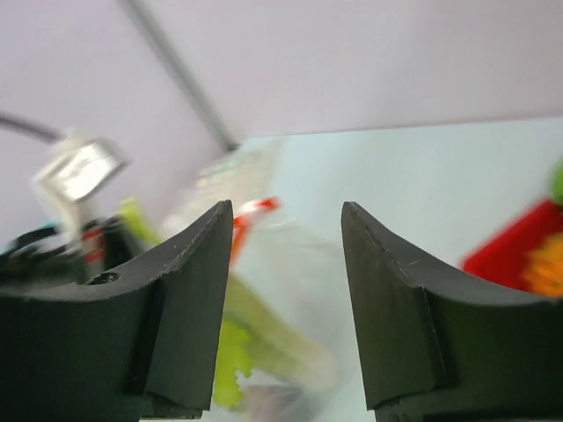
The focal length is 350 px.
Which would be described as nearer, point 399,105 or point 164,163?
point 399,105

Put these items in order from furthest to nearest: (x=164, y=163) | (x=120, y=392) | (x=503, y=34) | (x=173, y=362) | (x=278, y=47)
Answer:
(x=164, y=163) > (x=278, y=47) > (x=503, y=34) > (x=173, y=362) > (x=120, y=392)

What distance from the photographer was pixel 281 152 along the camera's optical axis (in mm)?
849

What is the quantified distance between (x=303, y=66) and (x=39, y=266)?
1.752ft

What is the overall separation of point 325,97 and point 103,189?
510mm

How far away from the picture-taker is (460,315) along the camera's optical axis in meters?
0.053

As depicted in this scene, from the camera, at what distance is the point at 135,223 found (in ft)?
0.858

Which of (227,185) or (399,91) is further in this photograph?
(227,185)

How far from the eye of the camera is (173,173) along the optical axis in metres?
0.894

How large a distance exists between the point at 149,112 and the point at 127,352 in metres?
0.882

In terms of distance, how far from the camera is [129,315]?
0.201ft

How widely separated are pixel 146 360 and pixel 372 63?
600 mm

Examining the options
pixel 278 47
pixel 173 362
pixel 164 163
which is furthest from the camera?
pixel 164 163

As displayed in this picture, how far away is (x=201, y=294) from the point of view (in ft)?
0.333

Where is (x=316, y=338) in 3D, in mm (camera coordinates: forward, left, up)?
(520, -37, -180)

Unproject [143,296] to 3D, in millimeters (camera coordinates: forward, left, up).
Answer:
(65, 27, -15)

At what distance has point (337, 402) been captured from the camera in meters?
0.438

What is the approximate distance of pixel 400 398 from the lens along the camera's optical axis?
82mm

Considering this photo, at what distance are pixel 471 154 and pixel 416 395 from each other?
2.040 ft

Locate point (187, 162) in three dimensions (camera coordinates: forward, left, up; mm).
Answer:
(927, 272, 143)

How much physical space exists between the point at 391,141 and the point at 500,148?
0.189 metres

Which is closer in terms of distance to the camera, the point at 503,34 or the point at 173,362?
the point at 173,362

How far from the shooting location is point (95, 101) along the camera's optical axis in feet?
2.441
